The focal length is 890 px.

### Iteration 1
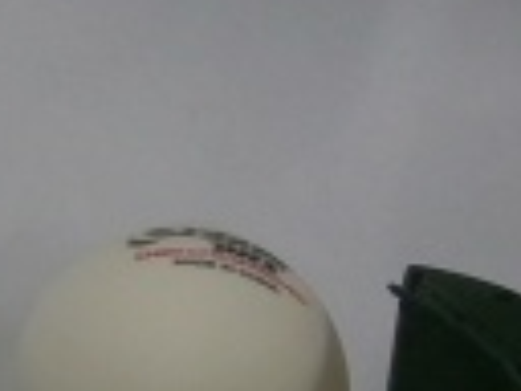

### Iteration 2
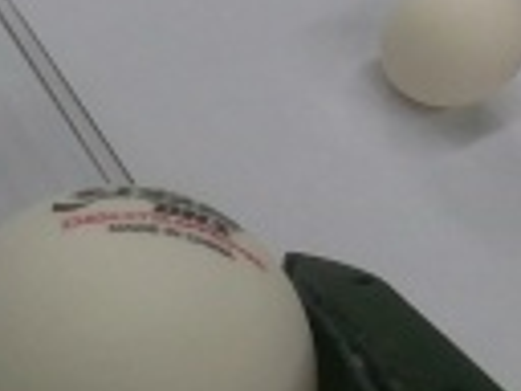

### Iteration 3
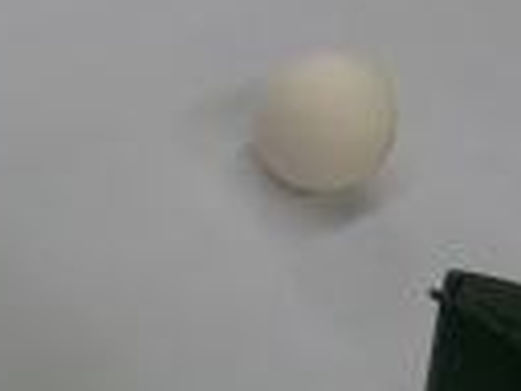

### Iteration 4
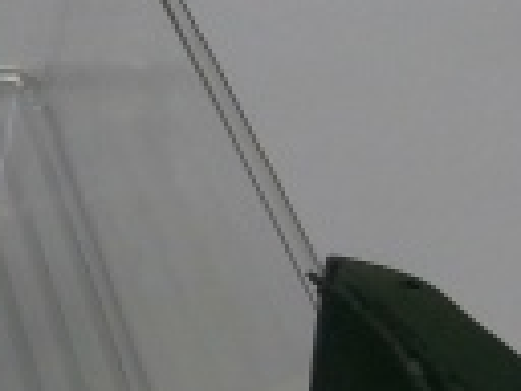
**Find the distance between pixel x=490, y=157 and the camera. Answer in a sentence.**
From the lens, pixel x=490, y=157 is about 287 millimetres away.

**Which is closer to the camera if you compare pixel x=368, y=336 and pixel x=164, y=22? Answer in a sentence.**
Of the two, pixel x=368, y=336 and pixel x=164, y=22, the one nearest the camera is pixel x=368, y=336.

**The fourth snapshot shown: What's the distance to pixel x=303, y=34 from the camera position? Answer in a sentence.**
The z-distance from the camera to pixel x=303, y=34 is 297 millimetres.

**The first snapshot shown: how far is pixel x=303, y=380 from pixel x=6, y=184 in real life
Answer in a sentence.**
Measured point to point, pixel x=6, y=184 and pixel x=303, y=380 are 69 millimetres apart.

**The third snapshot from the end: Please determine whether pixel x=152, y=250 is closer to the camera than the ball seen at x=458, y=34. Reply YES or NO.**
YES.

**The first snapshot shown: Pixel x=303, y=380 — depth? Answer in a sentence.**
The depth at pixel x=303, y=380 is 102 millimetres.

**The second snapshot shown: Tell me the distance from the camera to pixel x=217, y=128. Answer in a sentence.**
Pixel x=217, y=128 lies at roughly 261 millimetres from the camera.

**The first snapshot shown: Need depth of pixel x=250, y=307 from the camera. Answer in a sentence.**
Measured from the camera, pixel x=250, y=307 is 101 millimetres away.

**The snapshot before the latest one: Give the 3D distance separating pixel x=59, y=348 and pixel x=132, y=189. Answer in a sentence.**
The real-world distance between pixel x=59, y=348 and pixel x=132, y=189 is approximately 61 millimetres.

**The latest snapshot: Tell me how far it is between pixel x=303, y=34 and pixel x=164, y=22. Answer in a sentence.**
The distance from pixel x=303, y=34 to pixel x=164, y=22 is 130 millimetres.

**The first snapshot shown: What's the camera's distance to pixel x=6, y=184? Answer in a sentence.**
The camera sees pixel x=6, y=184 at a depth of 147 millimetres.

